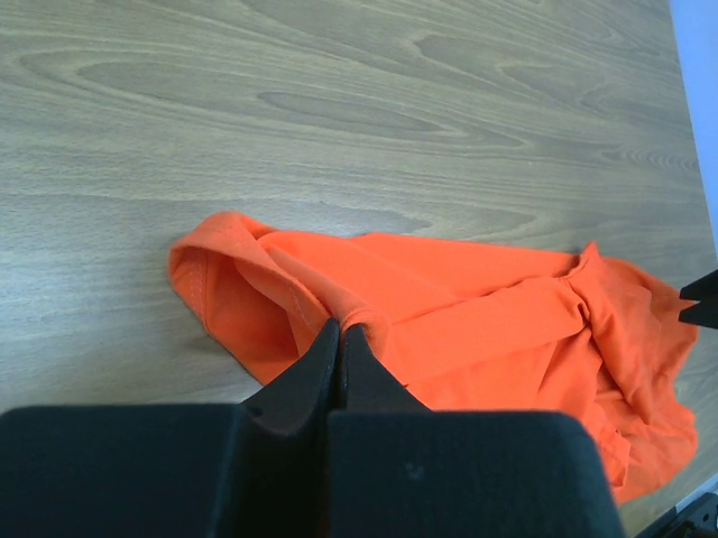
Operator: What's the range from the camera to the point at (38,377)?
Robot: 19.5cm.
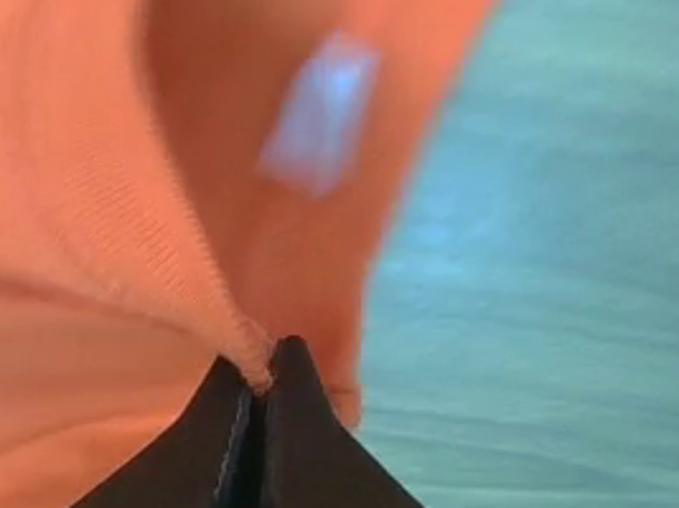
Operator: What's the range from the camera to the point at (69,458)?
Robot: 24.4cm.
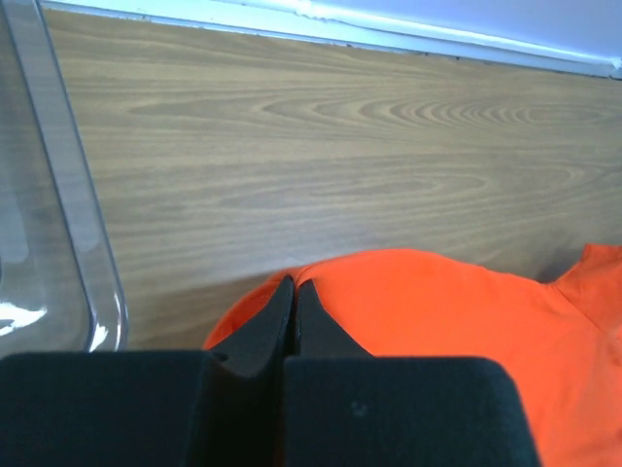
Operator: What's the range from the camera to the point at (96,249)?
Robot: 24.0cm.
